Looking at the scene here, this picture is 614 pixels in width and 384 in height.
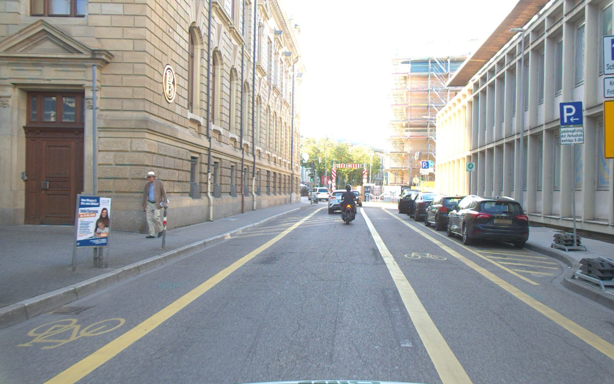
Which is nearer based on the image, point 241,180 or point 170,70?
point 170,70

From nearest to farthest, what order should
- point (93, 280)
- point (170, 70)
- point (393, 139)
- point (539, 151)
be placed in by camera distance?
point (93, 280) < point (170, 70) < point (539, 151) < point (393, 139)

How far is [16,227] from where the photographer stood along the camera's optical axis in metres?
14.3

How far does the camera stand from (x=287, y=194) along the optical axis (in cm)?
5108

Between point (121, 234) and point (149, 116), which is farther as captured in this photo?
point (149, 116)

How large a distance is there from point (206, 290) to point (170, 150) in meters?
10.6

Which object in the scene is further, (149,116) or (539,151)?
(539,151)

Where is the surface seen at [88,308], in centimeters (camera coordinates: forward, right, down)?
(676, -292, 149)

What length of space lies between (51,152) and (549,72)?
760 inches

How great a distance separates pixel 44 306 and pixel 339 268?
16.5 feet

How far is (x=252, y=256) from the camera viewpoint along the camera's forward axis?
11.7 metres

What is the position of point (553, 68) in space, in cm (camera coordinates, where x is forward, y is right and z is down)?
(2177, 1016, -486)

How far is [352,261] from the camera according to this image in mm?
10820

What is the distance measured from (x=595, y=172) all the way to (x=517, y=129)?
815 centimetres

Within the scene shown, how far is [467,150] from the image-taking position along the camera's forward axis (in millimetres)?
37341

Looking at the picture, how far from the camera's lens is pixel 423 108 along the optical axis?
70416mm

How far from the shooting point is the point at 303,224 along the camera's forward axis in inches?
875

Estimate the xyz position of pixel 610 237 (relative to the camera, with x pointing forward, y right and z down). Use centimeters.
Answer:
(1645, 953, 148)

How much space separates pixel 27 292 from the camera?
6.92m

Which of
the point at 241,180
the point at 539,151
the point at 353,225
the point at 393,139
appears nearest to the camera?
the point at 353,225

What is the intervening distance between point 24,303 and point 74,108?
10.9 metres

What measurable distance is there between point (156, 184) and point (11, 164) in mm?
4673

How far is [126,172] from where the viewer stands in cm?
1540
